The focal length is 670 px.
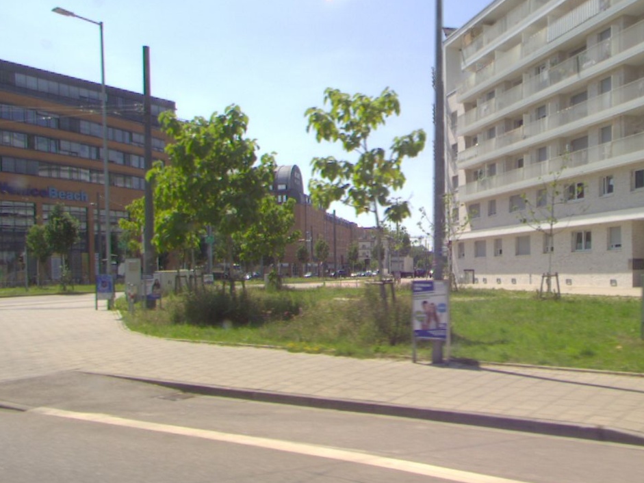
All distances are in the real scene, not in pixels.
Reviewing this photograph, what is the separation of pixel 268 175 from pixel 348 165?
20.8ft

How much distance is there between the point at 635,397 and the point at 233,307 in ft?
40.7

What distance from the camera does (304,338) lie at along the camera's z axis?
13.1m

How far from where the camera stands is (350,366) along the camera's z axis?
409 inches

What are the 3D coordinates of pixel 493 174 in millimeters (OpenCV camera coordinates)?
(13652, -5168, 52486)

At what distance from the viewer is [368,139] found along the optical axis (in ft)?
49.8

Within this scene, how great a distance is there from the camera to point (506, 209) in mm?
50061

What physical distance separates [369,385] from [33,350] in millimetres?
7940

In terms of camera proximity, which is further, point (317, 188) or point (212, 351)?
point (317, 188)

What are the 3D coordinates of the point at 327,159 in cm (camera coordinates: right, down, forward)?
(16, -179, 1556)

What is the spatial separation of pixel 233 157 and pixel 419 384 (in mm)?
11995

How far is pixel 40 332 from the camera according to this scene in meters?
17.3

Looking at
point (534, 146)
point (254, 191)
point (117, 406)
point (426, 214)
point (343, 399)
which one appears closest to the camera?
point (343, 399)

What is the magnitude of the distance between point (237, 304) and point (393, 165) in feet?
20.2

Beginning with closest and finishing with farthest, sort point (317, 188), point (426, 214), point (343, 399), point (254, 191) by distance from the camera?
1. point (343, 399)
2. point (317, 188)
3. point (254, 191)
4. point (426, 214)

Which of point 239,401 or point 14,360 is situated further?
point 14,360

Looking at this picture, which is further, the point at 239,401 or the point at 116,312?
the point at 116,312

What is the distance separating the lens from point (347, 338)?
1254 cm

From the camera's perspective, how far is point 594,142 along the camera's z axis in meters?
39.1

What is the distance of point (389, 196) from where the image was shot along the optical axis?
14272mm

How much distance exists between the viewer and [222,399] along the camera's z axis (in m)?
9.17

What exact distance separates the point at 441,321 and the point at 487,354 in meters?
1.03

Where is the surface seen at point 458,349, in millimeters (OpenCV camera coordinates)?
(2258, 1720, 10894)
